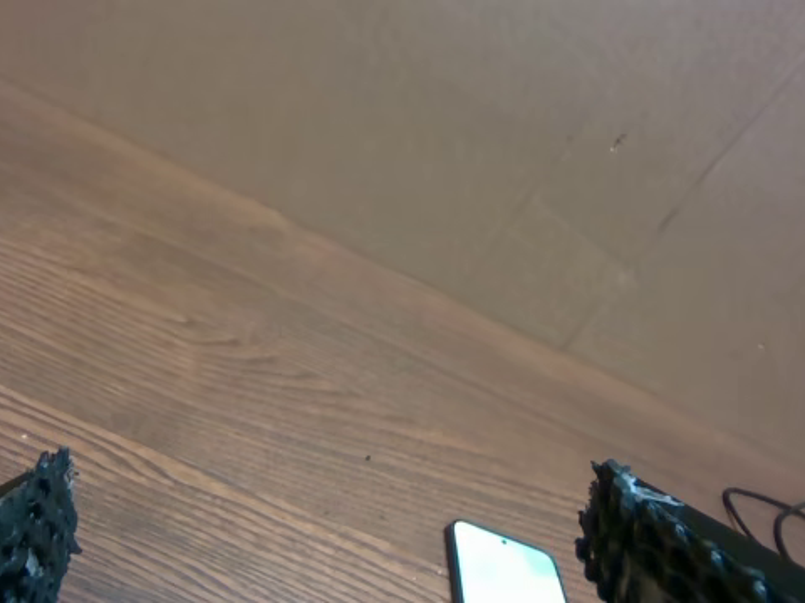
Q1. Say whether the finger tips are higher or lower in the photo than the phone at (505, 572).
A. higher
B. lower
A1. A

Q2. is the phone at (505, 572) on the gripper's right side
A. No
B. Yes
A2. B

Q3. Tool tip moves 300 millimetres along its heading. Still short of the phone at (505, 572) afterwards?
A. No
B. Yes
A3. A

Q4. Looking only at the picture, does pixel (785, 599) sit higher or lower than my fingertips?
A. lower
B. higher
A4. A

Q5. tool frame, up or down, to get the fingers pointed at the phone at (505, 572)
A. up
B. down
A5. B

